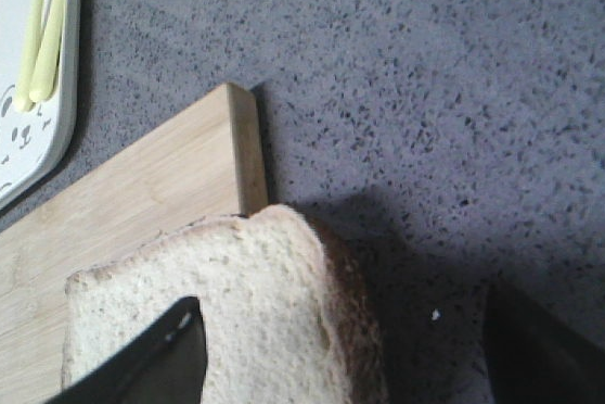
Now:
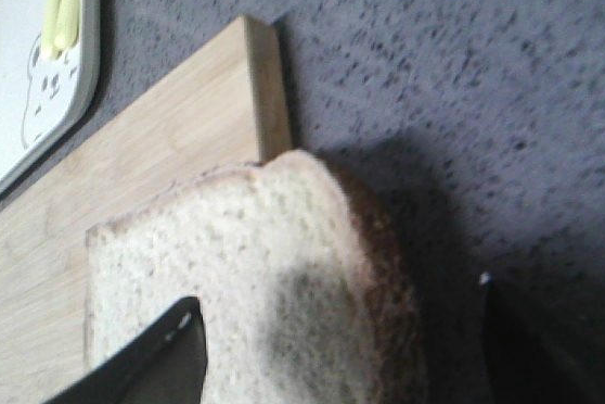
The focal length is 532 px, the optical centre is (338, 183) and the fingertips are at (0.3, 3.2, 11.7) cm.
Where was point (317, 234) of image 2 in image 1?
[296, 276]
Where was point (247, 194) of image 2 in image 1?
[232, 243]
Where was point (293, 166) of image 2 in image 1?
[275, 218]
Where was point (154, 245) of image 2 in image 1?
[139, 290]
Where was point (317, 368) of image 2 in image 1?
[294, 396]
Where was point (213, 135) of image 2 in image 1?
[195, 188]
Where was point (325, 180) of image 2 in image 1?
[304, 230]
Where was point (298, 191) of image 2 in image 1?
[280, 240]
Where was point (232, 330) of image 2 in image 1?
[215, 366]
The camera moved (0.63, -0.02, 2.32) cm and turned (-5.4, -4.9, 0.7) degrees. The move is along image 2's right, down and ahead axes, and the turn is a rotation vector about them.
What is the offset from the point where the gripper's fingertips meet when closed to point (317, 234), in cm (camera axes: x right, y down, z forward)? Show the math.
In image 1: (296, 276)
Lens distortion: small
With the camera's turn undone = (296, 276) rotated by (5.4, 4.9, -0.7) degrees = (343, 225)
Shift in x = 343 - 317 = 26 px
Pixels from centre = 343 - 338 = 5 px
Depth = (focal length · move right - pixels from centre · move ahead) / shift = (532 · 0.63 - 5 · 2.32) / 26 = (335.16 - 11.6) / 26 = 323.56 / 26 = 12.4 cm
Right of the camera = (x - centre x) · depth / focal length = (317 - 338) · 12.4 / 532 = -0.5 cm
Down from the camera = (y - centre y) · depth / focal length = (234 - 183) · 12.4 / 532 = 1.2 cm
Offset = (right, down, depth) - fingertips = (-0.5, 1.2, 12.4) - (0.3, 3.2, 11.7) = (-0.8, -2.0, 0.7) cm
If I closed now, would that point be between the fingertips? maybe
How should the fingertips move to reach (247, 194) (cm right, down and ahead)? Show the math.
In image 1: (232, 243)
Lens distortion: small
With the camera's turn undone = (232, 243) rotated by (5.4, 4.9, -0.7) degrees = (280, 193)
Shift in x = 280 - 247 = 33 px
Pixels from centre = 280 - 338 = -58 px
Depth = (focal length · move right - pixels from centre · move ahead) / shift = (532 · 0.63 - (-58) · 2.32) / 33 = (335.16 - (-134.56)) / 33 = 469.72 / 33 = 14.2 cm
Right of the camera = (x - centre x) · depth / focal length = (247 - 338) · 14.2 / 532 = -2.4 cm
Down from the camera = (y - centre y) · depth / focal length = (194 - 183) · 14.2 / 532 = 0.3 cm
Offset = (right, down, depth) - fingertips = (-2.4, 0.3, 14.2) - (0.3, 3.2, 11.7) = (-2.7, -2.9, 2.5) cm
If I closed now, would that point be between the fingertips? no
